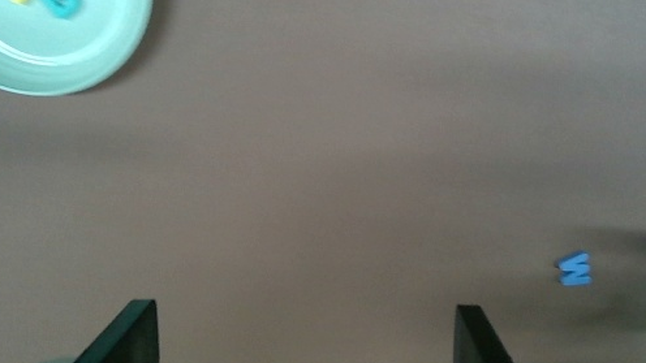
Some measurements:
Input: which way in the cam pic up or down so the jaws face the green plate at x=43, y=21
Output: I'd say up.
Input: Teleop check — nudging the hand 0.35 m forward, would it still be short of the green plate at x=43, y=21?
Output: No.
Input: Is the green plate at x=43, y=21 sitting left or right of the fingertips?
Output: Left, as far as I can tell.
